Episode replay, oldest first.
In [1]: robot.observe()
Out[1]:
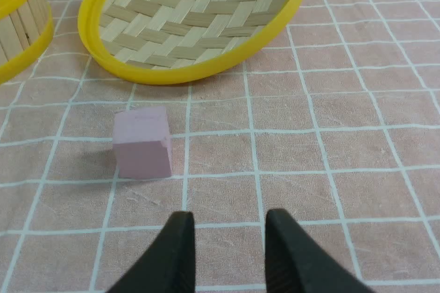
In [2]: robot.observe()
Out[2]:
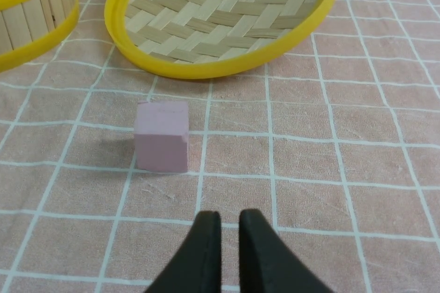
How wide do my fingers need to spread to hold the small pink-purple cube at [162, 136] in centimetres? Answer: 3.4 centimeters.
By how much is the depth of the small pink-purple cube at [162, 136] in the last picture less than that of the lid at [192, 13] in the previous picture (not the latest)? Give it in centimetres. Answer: 15.0 centimeters.
